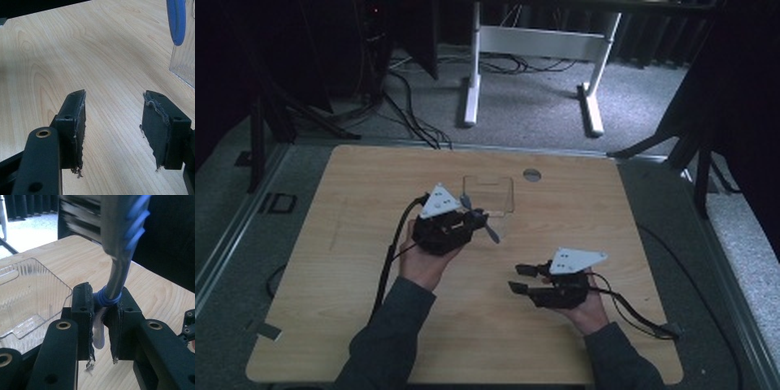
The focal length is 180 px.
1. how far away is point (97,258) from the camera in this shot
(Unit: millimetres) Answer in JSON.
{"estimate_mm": 524}
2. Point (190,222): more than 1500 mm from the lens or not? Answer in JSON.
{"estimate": false}
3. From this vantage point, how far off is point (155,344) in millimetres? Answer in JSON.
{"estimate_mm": 62}
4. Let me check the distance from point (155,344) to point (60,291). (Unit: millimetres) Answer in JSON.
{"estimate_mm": 201}
